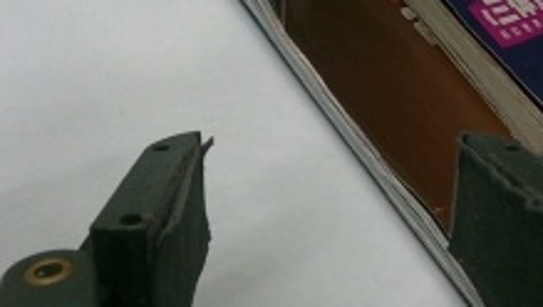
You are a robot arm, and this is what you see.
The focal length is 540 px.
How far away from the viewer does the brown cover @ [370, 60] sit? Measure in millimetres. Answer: That's 200 mm.
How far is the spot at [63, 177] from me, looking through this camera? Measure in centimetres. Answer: 14.7 cm.
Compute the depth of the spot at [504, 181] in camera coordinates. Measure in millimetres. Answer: Its depth is about 83 mm.
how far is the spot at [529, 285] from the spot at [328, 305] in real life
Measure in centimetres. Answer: Estimated: 7.7 cm.
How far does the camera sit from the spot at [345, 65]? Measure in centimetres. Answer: About 19.2 cm.
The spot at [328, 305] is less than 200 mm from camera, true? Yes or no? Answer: Yes.
